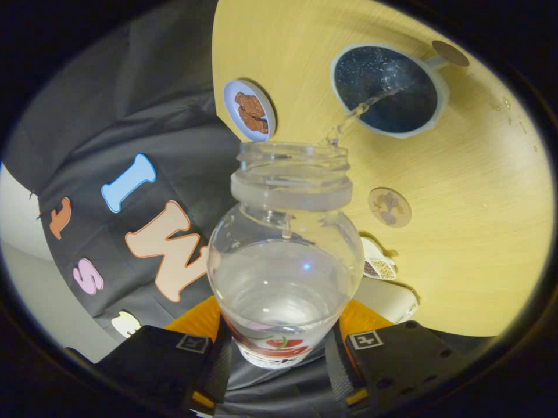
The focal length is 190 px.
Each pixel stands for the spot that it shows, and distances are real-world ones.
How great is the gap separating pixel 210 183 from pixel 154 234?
1.050 ft

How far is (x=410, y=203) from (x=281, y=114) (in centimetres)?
31.2

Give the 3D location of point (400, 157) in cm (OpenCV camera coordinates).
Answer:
(16.2, -8.2, 20.8)

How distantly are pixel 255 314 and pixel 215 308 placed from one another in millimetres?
48

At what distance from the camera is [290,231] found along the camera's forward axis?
0.066 m

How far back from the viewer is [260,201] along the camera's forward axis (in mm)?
65

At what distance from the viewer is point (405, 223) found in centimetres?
27.0

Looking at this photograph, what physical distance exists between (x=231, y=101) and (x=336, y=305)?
519mm

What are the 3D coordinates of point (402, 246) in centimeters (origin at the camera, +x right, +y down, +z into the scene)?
(24.3, 8.2, 31.1)

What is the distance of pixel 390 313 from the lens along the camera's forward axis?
0.996ft

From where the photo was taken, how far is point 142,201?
0.630 meters

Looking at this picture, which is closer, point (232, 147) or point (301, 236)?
point (301, 236)

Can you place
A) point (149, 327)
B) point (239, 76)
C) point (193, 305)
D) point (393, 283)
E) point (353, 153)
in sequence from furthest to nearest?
point (193, 305), point (393, 283), point (239, 76), point (353, 153), point (149, 327)

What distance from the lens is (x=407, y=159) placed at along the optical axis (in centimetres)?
20.1

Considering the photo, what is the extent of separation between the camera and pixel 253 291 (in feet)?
0.214

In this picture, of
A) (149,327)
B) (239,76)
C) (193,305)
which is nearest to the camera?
(149,327)

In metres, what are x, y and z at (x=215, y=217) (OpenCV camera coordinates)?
(-0.231, 0.036, 0.670)

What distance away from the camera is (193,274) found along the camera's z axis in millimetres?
619

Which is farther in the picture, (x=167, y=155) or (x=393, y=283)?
(x=167, y=155)

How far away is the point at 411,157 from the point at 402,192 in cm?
6.8

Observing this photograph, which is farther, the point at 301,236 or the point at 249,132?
the point at 249,132

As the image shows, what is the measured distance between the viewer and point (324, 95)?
0.241 metres
